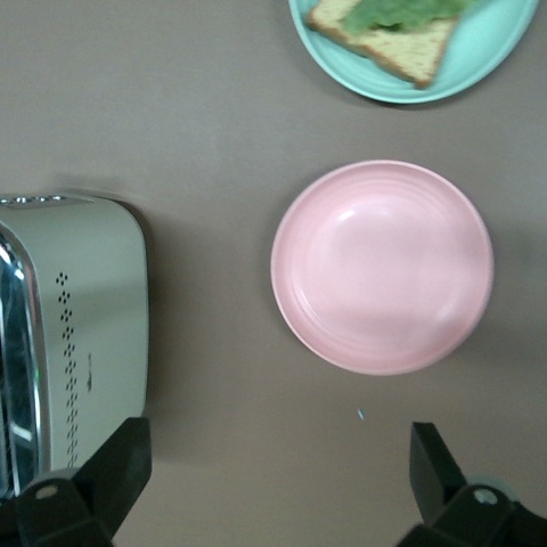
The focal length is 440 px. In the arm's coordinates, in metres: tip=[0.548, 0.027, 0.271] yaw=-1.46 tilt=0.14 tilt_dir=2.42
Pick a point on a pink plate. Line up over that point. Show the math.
Pink plate: pixel (382, 262)
Spot straight below the gripper: (326, 291)
Gap right in the picture ≈ 0.053 m
Gap up in the picture ≈ 0.028 m
Picture right, in the arm's axes = (cos(yaw), sin(yaw)) = (cos(-1.46), sin(-1.46)) = (0.111, -0.994)
Picture up, in the arm's axes = (-sin(yaw), cos(yaw)) = (0.994, 0.111)
Move = gap right * picture right + gap up * picture up = 0.053 * (0.111, -0.994) + 0.028 * (0.994, 0.111) = (0.034, -0.050) m
New position = tip + move = (0.548, 0.027) + (0.034, -0.050) = (0.582, -0.023) m
Distance to move = sqrt(0.034^2 + (-0.050)^2) = 0.060 m
Lined up before the move (within 0.02 m)? 0.060 >= 0.02, so no
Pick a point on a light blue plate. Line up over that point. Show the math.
Light blue plate: pixel (491, 27)
Spot straight below the gripper: (326, 291)
Gap right in the picture ≈ 0.139 m
Gap up in the picture ≈ 0.226 m
Picture right, in the arm's axes = (cos(yaw), sin(yaw)) = (cos(-1.46), sin(-1.46)) = (0.111, -0.994)
Picture up, in the arm's axes = (-sin(yaw), cos(yaw)) = (0.994, 0.111)
Move = gap right * picture right + gap up * picture up = 0.139 * (0.111, -0.994) + 0.226 * (0.994, 0.111) = (0.240, -0.113) m
New position = tip + move = (0.548, 0.027) + (0.240, -0.113) = (0.788, -0.086) m
Distance to move = sqrt(0.240^2 + (-0.113)^2) = 0.265 m
Lined up before the move (within 0.02 m)? 0.265 >= 0.02, so no
